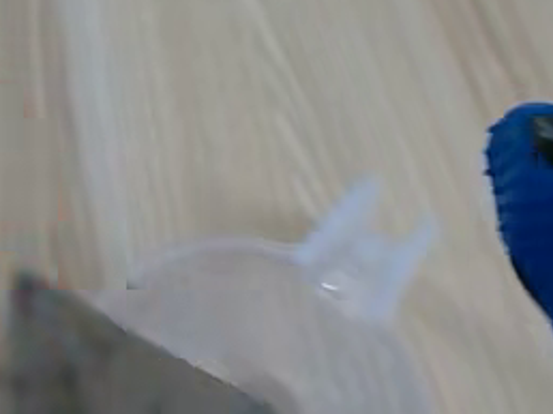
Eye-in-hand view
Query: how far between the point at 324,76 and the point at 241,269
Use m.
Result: 0.090
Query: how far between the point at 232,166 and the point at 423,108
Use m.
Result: 0.082
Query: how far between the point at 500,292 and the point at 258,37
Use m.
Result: 0.140
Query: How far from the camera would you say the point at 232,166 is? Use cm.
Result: 32.2
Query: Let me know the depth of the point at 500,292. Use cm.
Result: 31.3
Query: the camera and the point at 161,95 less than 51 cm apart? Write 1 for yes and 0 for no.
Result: 1
